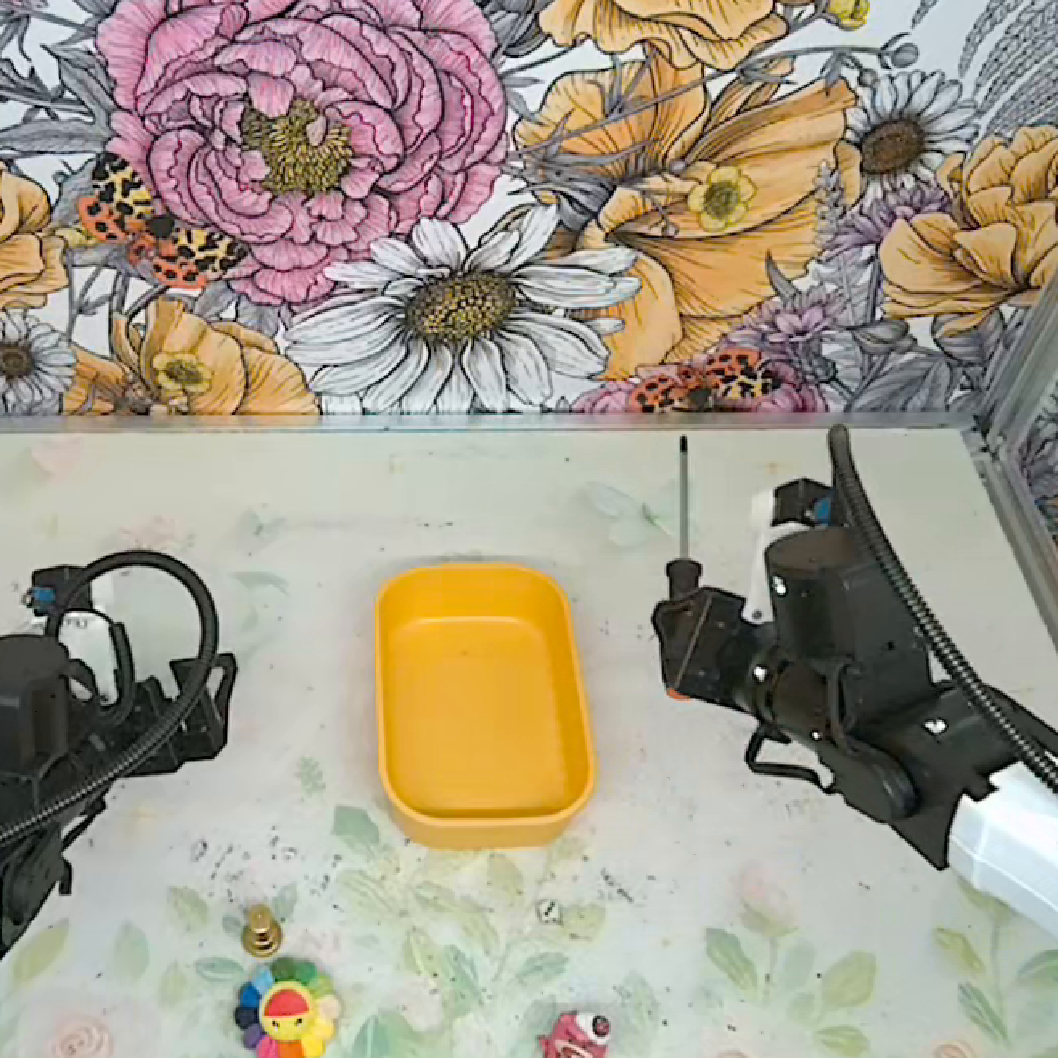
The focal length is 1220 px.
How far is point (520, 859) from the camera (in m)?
0.938
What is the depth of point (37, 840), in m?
0.671
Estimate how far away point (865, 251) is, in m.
1.131
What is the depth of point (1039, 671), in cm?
106.3
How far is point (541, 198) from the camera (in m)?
1.085
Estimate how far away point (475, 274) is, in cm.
114.8
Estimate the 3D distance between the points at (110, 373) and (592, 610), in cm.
53.3
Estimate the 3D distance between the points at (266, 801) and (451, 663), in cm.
20.4
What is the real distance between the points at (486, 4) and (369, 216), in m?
0.211
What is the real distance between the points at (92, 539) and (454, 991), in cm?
52.3
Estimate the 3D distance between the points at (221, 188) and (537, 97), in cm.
28.2
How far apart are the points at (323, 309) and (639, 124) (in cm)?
33.4
